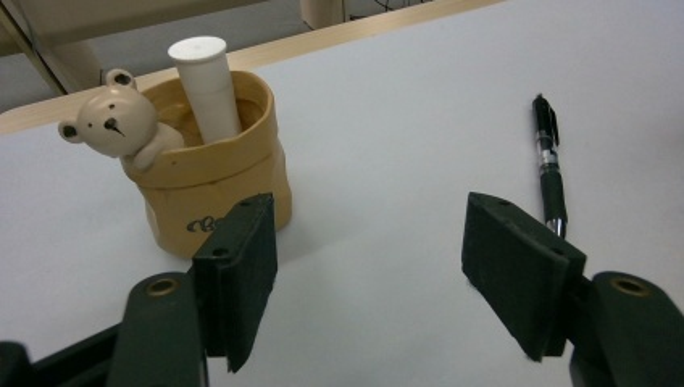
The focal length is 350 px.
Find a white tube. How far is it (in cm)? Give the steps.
Position in the image: (208, 84)
Edges: (187, 96), (231, 79)
Span in pixels = √((231 − 187)² + (96 − 79)²) = 47 px
True span ≈ 2.3 cm
Depth = focal length × true span / span in pixels = 350 × 2.3 / 47 = 17.1 cm
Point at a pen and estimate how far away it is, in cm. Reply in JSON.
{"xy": [550, 166], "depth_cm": 22.3}
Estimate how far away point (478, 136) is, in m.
0.26
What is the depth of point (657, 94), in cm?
28.6
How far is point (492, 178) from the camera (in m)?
0.23
